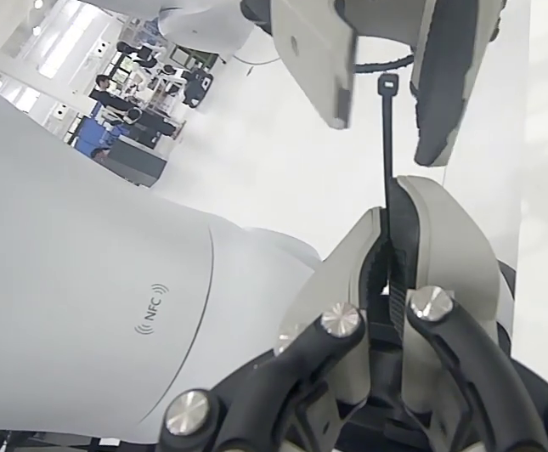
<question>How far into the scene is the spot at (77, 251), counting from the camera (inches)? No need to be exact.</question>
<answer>approx. 13 inches</answer>
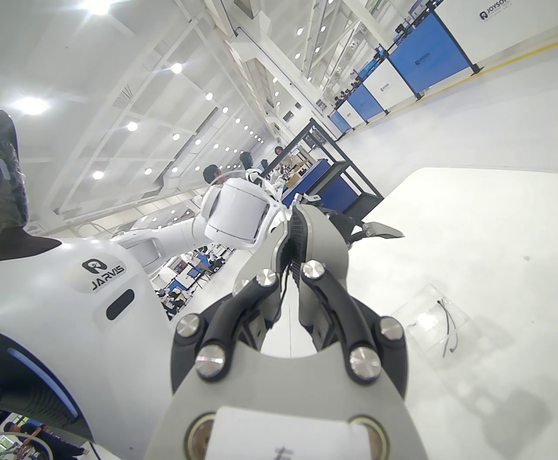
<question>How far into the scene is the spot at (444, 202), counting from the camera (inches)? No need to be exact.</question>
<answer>approx. 21 inches</answer>
